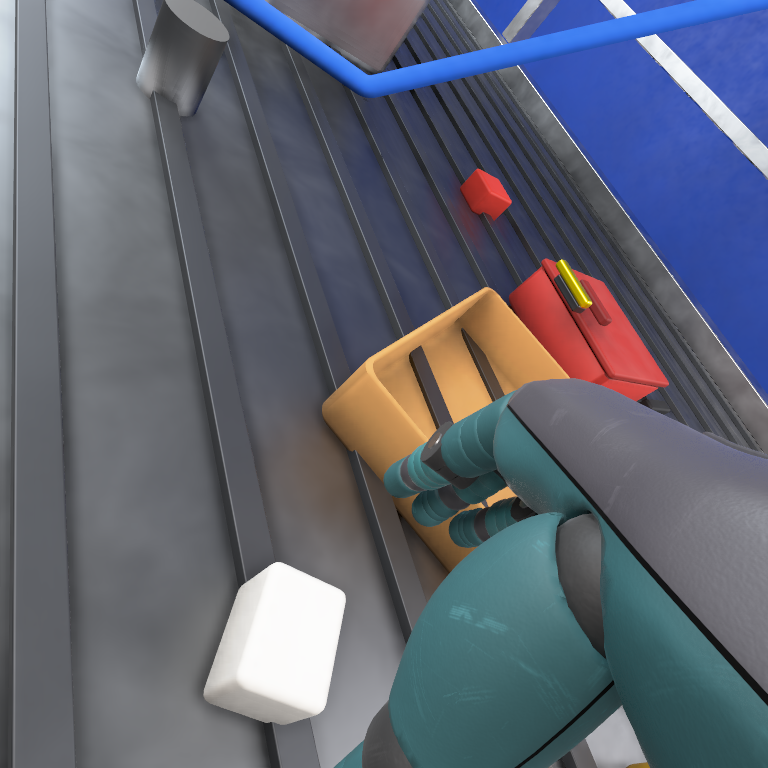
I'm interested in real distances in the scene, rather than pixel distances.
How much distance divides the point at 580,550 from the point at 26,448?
0.200m

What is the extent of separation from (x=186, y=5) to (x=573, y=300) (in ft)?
1.182

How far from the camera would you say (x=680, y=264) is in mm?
2202

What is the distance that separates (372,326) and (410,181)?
271 millimetres

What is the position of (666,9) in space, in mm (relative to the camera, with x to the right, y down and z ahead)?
(269, -356, 505)

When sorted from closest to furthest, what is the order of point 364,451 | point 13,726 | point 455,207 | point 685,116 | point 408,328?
point 13,726 → point 364,451 → point 408,328 → point 455,207 → point 685,116

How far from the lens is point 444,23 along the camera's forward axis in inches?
47.49

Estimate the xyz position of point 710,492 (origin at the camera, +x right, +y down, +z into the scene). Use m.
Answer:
(0.040, 0.013, 0.065)

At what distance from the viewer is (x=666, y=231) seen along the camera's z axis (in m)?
2.254

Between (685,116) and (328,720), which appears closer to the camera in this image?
(328,720)

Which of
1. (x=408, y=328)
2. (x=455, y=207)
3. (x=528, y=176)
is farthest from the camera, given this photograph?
(x=528, y=176)

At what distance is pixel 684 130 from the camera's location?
2.232m

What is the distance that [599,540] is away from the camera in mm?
76

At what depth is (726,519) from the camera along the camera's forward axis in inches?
2.38

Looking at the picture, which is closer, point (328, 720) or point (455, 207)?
point (328, 720)

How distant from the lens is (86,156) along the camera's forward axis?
1.010ft

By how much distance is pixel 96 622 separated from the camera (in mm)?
186

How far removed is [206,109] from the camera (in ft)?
1.358

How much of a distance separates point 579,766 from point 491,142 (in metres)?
0.841

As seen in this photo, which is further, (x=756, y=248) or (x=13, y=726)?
(x=756, y=248)

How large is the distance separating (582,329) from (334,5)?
46.7cm

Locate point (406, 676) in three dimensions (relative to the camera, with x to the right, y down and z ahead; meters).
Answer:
(0.004, 0.048, 0.087)

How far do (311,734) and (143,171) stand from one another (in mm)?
319
